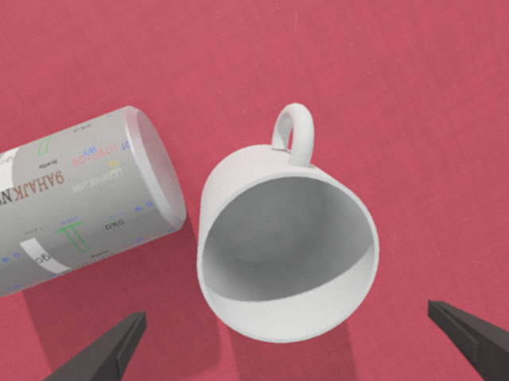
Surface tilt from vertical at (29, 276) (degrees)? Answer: 47°
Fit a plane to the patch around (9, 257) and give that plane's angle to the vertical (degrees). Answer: 74°
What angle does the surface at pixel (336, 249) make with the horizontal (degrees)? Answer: 90°
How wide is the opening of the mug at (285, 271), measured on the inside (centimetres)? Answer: 8 cm
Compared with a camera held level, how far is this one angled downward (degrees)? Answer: 74°
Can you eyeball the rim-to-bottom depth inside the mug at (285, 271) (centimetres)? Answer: 9 cm
